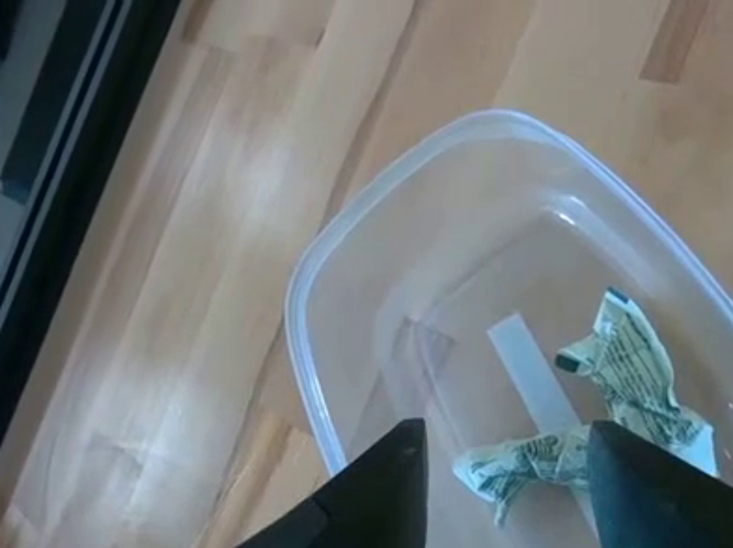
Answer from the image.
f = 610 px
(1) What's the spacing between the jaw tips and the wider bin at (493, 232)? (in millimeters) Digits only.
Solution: 97
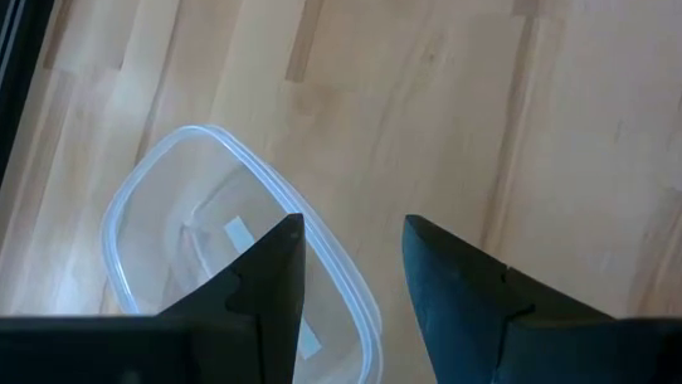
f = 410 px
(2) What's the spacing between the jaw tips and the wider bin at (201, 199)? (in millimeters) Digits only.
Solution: 147
